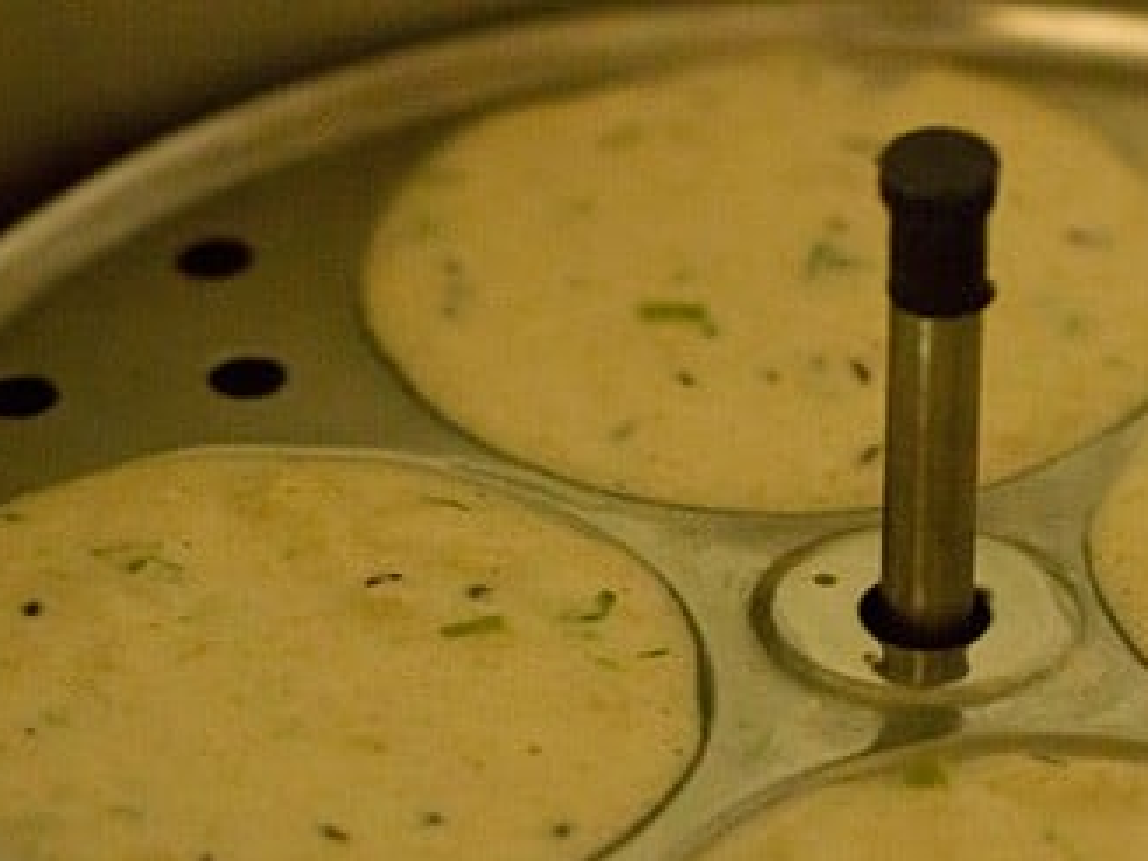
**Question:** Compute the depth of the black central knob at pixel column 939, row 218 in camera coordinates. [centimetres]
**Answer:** 47.5 cm.

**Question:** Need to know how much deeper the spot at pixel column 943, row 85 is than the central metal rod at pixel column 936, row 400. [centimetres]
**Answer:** 10.4 cm.

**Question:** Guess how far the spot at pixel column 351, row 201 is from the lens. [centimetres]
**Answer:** 57.5 cm.

